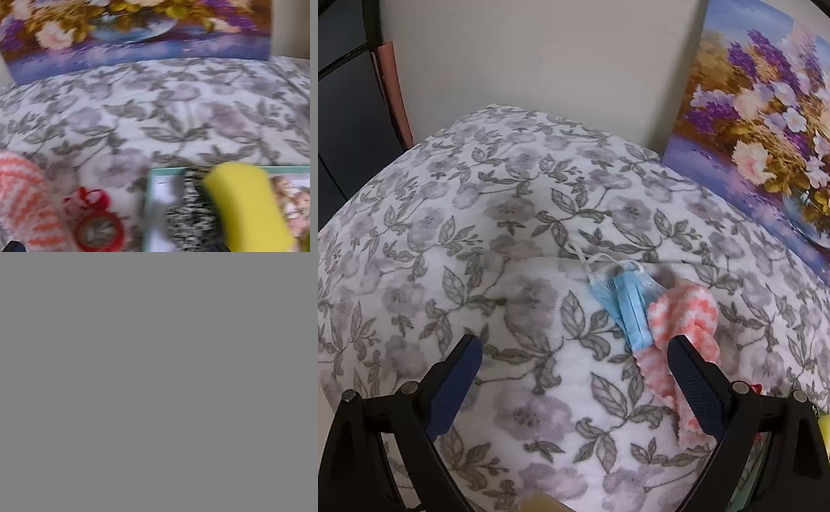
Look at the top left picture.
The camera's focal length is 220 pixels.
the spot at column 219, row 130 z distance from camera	30.6 centimeters.
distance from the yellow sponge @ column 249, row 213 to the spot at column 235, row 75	29.4 centimeters.
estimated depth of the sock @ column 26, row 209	21.6 centimeters.
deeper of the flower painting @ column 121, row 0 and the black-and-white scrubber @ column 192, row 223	The flower painting.
